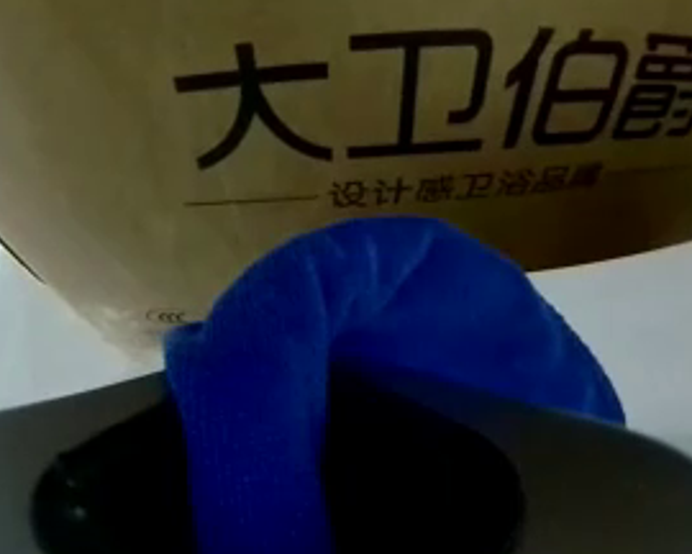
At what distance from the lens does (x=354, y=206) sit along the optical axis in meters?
0.257

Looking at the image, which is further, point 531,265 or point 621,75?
point 531,265

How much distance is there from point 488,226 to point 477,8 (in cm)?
16.8

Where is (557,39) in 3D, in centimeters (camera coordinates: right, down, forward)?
(11.6, -11.4, 16.7)

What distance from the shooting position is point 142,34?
14.1 centimetres

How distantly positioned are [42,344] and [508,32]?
30.19 inches

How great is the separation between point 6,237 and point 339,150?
1.007ft

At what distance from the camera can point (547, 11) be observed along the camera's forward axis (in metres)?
0.153

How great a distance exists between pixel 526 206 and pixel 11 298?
0.822 meters

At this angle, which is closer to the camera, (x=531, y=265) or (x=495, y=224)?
(x=495, y=224)

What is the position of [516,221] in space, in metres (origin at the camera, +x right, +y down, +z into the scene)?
(0.130, -0.037, 0.287)

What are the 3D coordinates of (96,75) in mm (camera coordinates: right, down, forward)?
(-131, -100, 156)

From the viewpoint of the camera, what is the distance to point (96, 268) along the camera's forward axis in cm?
30.7

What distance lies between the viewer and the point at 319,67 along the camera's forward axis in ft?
0.556

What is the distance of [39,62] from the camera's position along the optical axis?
143 mm

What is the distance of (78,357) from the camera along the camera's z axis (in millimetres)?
558

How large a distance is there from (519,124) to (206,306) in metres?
0.310

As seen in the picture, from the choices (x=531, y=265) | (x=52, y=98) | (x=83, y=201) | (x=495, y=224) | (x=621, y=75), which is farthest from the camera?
(x=531, y=265)

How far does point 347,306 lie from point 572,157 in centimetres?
21.8

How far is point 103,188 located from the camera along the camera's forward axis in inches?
8.84

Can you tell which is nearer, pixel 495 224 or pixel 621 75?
pixel 621 75

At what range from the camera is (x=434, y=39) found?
16.2 centimetres

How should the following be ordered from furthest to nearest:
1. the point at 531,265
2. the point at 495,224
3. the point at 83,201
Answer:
the point at 531,265
the point at 495,224
the point at 83,201
